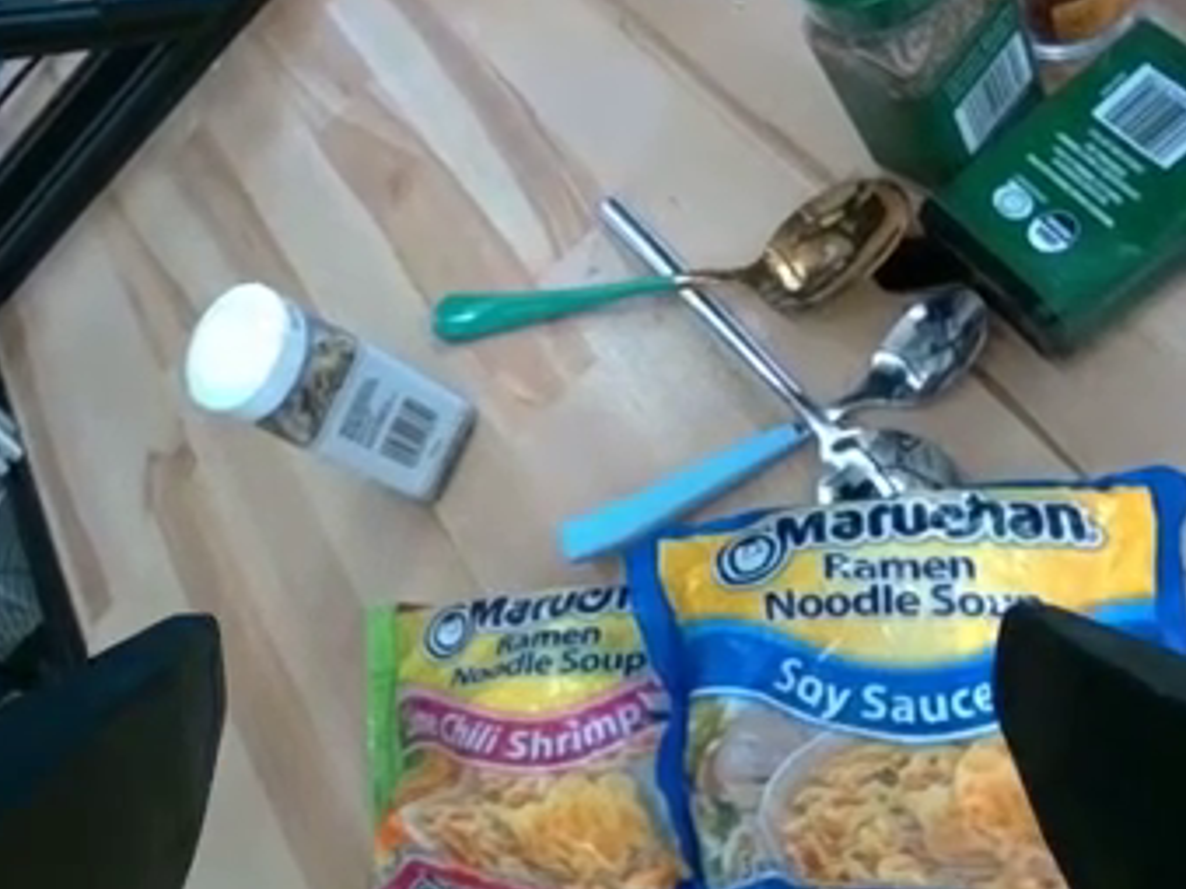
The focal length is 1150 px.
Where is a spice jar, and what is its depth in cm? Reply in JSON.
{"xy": [281, 369], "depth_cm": 36.4}
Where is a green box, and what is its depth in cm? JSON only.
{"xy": [1089, 204], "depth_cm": 31.2}
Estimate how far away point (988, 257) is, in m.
0.323
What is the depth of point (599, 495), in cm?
40.8
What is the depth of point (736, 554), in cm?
31.5
